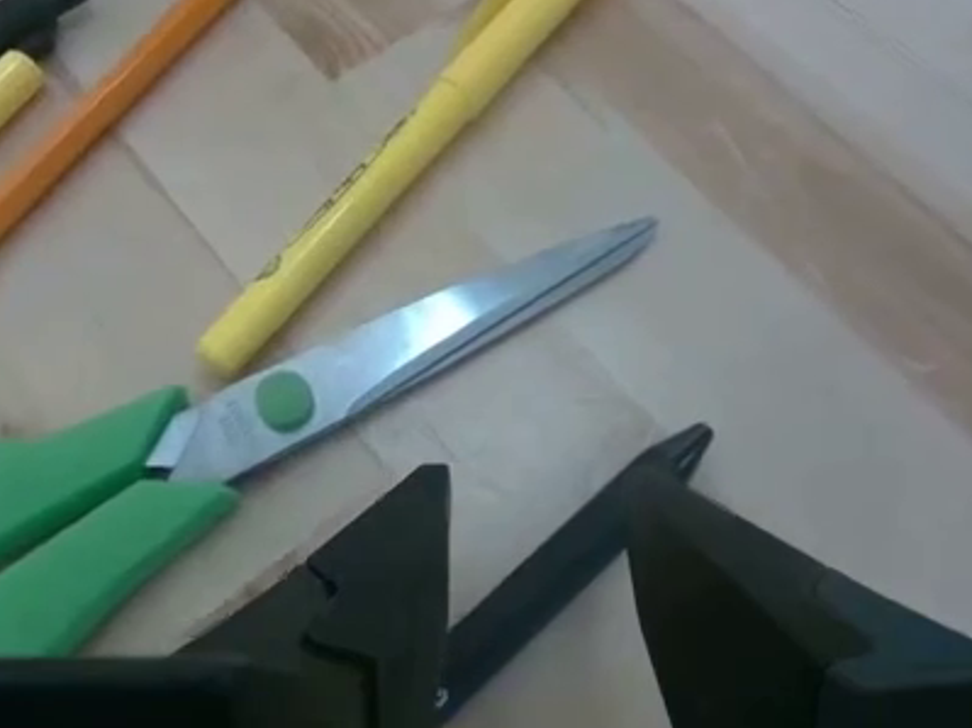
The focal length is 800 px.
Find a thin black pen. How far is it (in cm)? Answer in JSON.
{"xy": [561, 570], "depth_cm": 13.5}
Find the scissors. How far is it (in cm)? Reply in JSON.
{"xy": [1, 527], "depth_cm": 12.8}
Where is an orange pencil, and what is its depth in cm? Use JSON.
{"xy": [1, 186], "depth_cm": 15.9}
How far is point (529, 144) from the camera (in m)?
0.171
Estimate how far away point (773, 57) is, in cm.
18.2
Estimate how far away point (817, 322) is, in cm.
15.6
